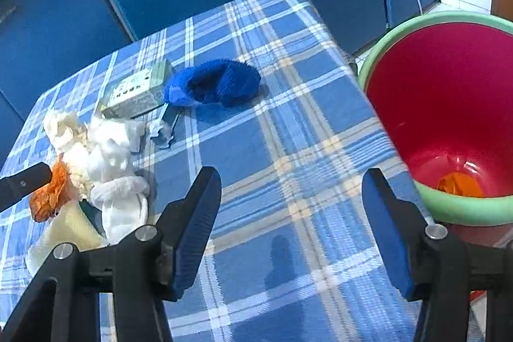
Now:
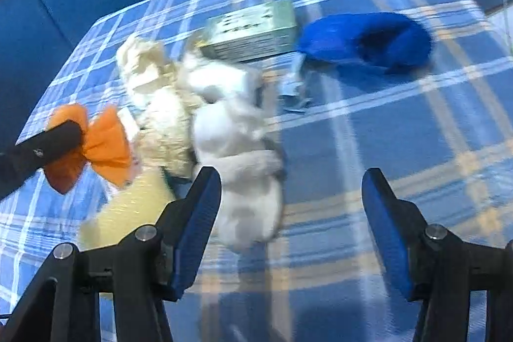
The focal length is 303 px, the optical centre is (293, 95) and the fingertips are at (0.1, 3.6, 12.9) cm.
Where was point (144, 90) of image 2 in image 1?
[65, 148]
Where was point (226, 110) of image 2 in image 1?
[101, 151]
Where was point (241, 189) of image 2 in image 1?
[118, 205]
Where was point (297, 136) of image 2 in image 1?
[164, 165]
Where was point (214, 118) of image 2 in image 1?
[94, 158]
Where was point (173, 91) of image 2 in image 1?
[82, 145]
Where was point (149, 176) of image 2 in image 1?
[72, 206]
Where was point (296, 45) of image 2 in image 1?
[164, 97]
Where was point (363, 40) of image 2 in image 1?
[194, 85]
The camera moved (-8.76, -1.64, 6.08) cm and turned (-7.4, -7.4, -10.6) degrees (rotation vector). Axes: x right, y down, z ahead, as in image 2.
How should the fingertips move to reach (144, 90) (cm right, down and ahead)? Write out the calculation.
In image 1: (65, 148)
Lens distortion: too large to triangulate
Depth by eye ≈ 20.6 cm
Right of the camera ≈ -11.1 cm
Down from the camera ≈ -0.4 cm
From the fingertips = (right, down, depth) − fingertips = (-11.1, -0.4, 20.6) − (0.1, 3.6, 12.9) = (-11.2, -4.0, 7.7) cm
Between the fingers? no
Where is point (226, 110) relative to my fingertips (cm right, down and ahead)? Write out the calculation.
In image 1: (101, 151)
Lens distortion: too large to triangulate
Depth by eye ≈ 14.7 cm
Right of the camera = (x − centre x) × depth / focal length = (226 − 293) × 14.7 / 303 = -3.3 cm
Down from the camera = (y − centre y) × depth / focal length = (110 − 95) × 14.7 / 303 = 0.7 cm
From the fingertips = (right, down, depth) − fingertips = (-3.3, 0.7, 14.7) − (0.1, 3.6, 12.9) = (-3.4, -2.9, 1.8) cm
Between the fingers? no
